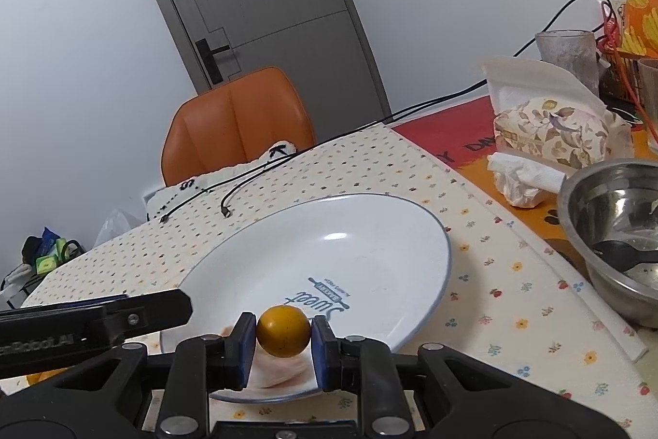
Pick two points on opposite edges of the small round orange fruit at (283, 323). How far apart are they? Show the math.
Physical size ≈ 2.1 cm
Edge pixels: (283, 305), (283, 357)
Size in pixels = 357 − 305 = 52 px
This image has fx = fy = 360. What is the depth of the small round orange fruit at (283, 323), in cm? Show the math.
Distance from the camera = focal length × physical size / size in pixels = 360 × 2.1 / 52 = 14.5 cm
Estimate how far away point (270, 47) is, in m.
1.58
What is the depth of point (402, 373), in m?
0.09
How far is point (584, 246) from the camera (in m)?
0.14
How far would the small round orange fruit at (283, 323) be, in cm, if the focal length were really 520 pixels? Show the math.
Distance from the camera = focal length × physical size / size in pixels = 520 × 2.1 / 52 = 21.0 cm
